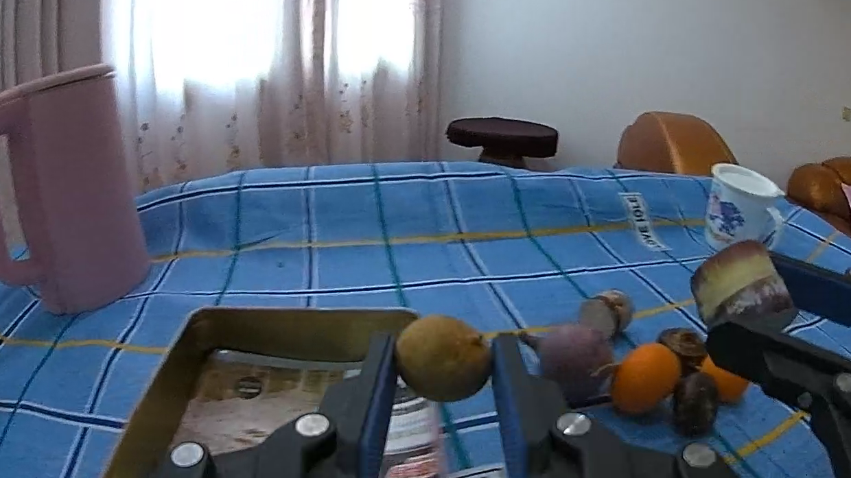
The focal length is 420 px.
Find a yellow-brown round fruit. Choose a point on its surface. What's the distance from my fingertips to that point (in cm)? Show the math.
Where the fingertips would meet: at (442, 349), depth ~ 13.1 cm
Yellow-brown round fruit: at (442, 354), depth ~ 10.8 cm
Ahead = object depth - fingertip depth = 10.8 - 13.1 = -2.3 cm
Right of the fingertips ~ 0.0 cm
Down from the fingertips ~ -0.5 cm
Distance = sqrt(ahead**2 + right**2 + down**2) = sqrt((-2.3)**2 + 0.0**2 + (-0.5)**2) = 2.4 cm
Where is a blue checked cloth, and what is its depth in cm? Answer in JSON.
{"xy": [499, 249], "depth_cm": 42.7}
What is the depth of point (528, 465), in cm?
7.1
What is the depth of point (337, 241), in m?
0.42
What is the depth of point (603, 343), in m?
0.23
